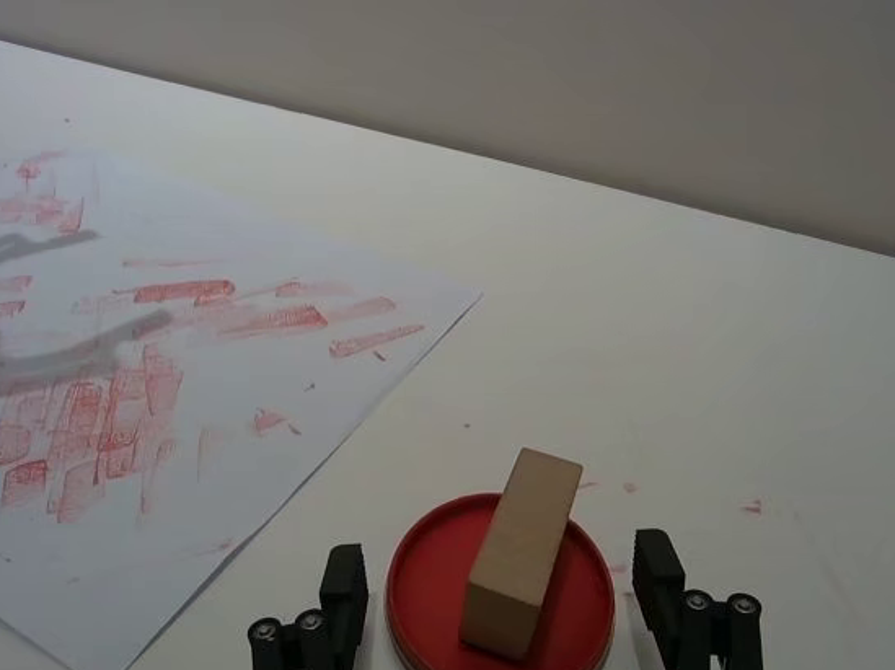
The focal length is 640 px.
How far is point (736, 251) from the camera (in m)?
0.348
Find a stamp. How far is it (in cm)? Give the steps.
Location: (520, 550)
Edge pixels: (488, 652), (546, 454)
Apparent size = sqrt((546 - 488)^2 + (652 - 454)^2) = 206 px
Real size: about 5.2 cm
Depth = focal length * real size / apparent size = 640 * 5.2 / 206 = 16.2 cm
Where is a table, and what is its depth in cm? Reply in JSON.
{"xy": [745, 375], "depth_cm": 27.4}
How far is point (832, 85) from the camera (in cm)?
34.2
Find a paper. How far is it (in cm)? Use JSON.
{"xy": [207, 375], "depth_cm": 24.1}
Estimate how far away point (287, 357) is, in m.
0.252
